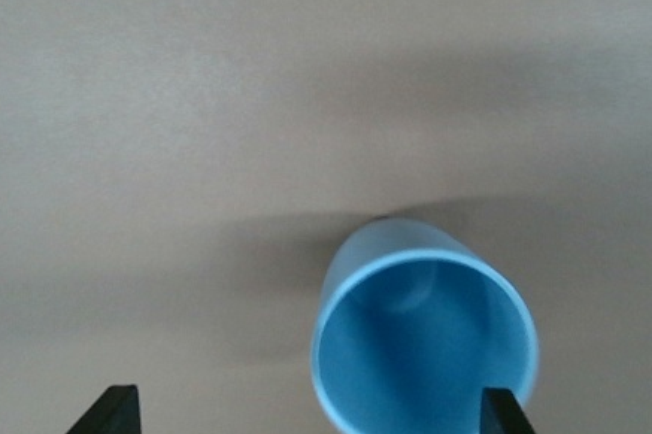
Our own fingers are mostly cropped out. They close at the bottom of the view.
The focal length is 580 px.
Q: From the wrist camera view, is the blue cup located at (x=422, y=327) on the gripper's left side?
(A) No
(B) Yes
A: (A) No
